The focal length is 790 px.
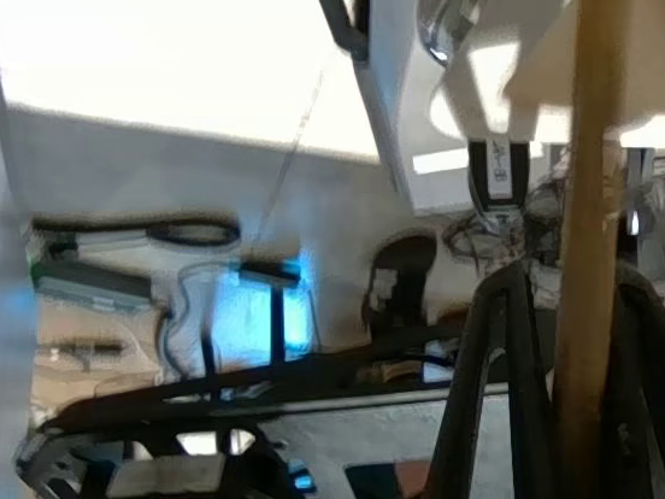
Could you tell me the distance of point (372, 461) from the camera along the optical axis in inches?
14.33

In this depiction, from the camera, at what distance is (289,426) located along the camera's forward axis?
14.03 inches

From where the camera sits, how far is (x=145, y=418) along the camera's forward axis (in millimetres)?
375

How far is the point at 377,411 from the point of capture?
13.46 inches

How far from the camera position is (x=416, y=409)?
33.5 centimetres

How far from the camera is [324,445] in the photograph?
0.363 m

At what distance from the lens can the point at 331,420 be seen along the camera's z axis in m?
0.351

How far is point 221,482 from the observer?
365mm
